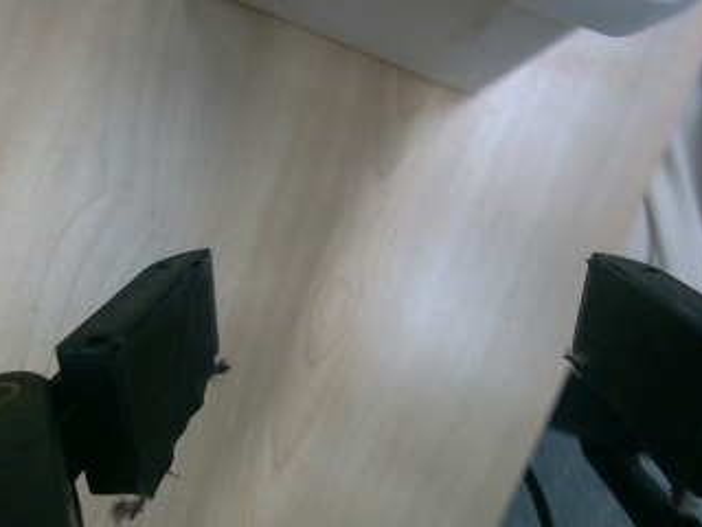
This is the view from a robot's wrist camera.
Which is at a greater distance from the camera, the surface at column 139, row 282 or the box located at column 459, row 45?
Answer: the box located at column 459, row 45
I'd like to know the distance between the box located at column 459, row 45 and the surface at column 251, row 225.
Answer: 11.9 centimeters
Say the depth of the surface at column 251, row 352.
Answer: 23.2 centimeters
